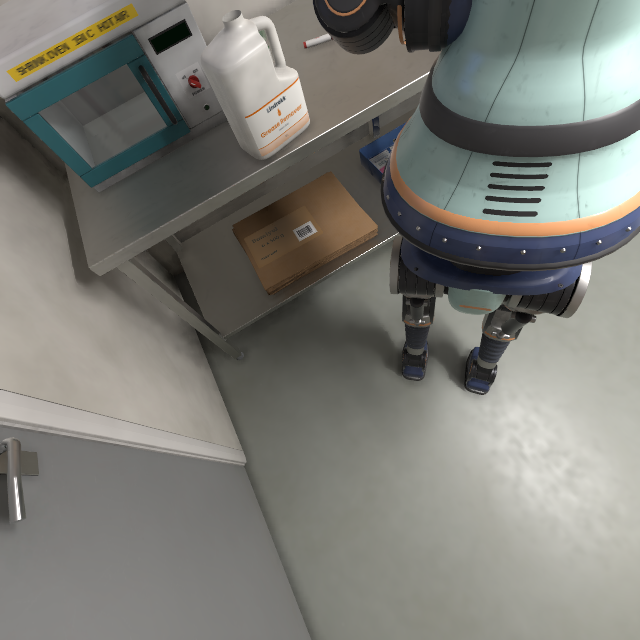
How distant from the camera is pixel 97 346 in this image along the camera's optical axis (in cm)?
91.9

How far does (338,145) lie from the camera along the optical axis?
6.023 ft

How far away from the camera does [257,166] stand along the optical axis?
90.9 centimetres

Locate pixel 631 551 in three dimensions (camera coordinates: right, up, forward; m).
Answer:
(0.951, -0.707, 1.075)

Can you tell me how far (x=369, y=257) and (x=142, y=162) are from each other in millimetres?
1067

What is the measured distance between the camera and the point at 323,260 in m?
1.491

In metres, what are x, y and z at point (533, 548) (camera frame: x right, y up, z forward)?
(0.684, -0.732, 1.129)

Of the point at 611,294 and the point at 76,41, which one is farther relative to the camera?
the point at 611,294

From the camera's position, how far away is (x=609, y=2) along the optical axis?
334mm

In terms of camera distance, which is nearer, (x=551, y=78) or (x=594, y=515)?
(x=551, y=78)

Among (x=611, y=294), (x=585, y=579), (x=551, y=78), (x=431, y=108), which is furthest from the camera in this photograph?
(x=611, y=294)

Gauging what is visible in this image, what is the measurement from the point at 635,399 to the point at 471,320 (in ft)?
1.977

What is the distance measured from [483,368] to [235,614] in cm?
103.6

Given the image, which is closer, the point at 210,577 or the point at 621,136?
the point at 621,136

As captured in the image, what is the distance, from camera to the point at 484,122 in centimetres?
42.6

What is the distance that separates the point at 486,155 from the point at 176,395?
111.4cm

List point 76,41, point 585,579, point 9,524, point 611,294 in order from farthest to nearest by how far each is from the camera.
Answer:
point 611,294 > point 585,579 > point 76,41 > point 9,524

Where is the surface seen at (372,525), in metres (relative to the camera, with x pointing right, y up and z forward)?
(0.187, -0.731, 1.252)

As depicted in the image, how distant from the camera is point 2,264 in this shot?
762 millimetres

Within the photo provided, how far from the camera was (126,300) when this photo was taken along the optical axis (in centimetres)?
123.5

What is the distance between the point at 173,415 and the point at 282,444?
512 mm

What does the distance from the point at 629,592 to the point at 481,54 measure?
146.9 cm

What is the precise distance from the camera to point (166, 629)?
2.138 feet
